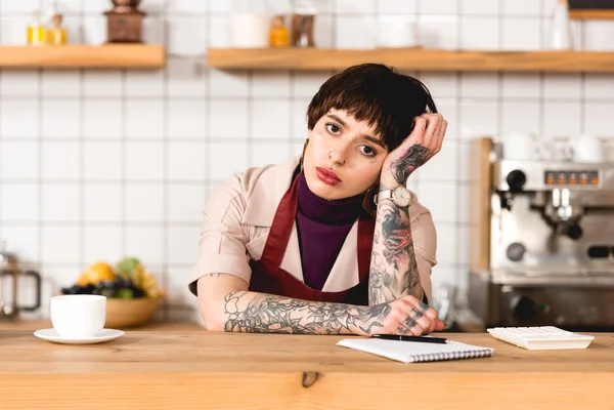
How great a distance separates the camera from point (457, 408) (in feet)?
3.44

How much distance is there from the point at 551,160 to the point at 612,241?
15.3 inches

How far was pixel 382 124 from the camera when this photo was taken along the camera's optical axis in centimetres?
175

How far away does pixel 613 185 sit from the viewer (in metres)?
2.67

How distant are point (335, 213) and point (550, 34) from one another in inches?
58.7

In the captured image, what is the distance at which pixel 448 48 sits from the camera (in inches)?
118

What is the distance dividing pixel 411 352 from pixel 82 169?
2.09m

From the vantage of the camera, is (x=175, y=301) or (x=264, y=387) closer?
(x=264, y=387)

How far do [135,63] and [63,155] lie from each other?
466 millimetres

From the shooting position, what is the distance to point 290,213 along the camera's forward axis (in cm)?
187

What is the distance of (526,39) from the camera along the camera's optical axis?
9.84 ft

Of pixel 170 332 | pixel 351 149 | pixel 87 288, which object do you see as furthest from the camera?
pixel 87 288

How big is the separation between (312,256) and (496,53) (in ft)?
4.23

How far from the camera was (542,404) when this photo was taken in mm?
1057

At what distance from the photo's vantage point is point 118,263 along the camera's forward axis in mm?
2781

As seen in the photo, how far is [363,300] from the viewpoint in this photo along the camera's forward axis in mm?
1901

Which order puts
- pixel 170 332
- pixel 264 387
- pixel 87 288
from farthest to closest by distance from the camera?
1. pixel 87 288
2. pixel 170 332
3. pixel 264 387

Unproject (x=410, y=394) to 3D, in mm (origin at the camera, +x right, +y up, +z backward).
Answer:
(131, -238, -1044)

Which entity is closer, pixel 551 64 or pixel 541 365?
pixel 541 365

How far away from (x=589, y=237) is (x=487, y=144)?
1.55 ft

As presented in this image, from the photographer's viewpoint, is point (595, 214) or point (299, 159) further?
point (595, 214)

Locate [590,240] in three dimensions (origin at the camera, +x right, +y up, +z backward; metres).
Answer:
(0.95, -0.12, -2.78)

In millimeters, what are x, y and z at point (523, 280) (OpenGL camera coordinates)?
(671, -233, -2564)
